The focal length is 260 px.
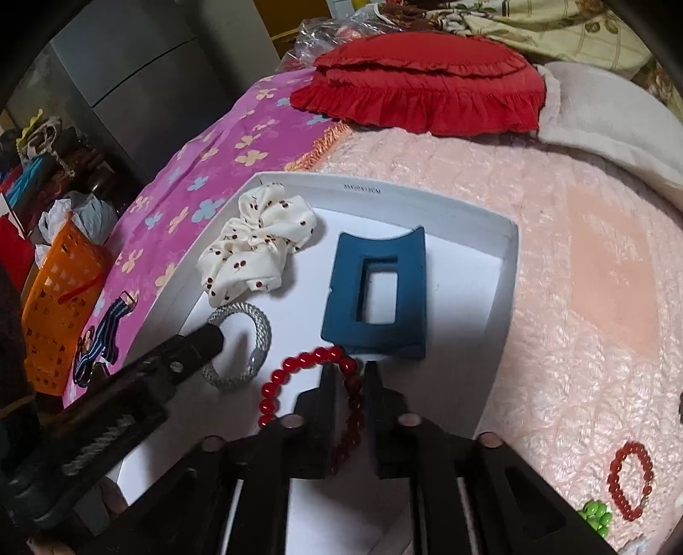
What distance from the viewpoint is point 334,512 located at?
0.103 metres

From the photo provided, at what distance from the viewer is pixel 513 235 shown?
0.120m

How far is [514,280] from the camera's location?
10.4 centimetres

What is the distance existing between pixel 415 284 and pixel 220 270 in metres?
0.115

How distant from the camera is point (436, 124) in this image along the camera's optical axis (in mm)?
203

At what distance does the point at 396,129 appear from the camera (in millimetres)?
232

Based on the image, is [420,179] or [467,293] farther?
[420,179]

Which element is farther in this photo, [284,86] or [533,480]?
[284,86]

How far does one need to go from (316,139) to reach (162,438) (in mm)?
336

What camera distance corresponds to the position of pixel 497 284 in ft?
0.448

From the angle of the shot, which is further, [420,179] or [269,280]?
[420,179]

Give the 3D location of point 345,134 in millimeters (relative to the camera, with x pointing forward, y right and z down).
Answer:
(250, 2, -188)

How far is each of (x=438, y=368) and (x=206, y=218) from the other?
0.267 m

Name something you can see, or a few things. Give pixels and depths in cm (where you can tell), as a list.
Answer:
- tray (510,256): 12.1 cm
- cream scrunchie (256,243): 15.8 cm
- red bead bracelet (312,376)

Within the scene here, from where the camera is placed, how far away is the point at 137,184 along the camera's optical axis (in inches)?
31.34

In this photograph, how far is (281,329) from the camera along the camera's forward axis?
0.157 metres

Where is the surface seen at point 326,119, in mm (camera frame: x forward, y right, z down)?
(290, -23, -244)

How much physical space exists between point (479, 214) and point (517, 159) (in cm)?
12.9
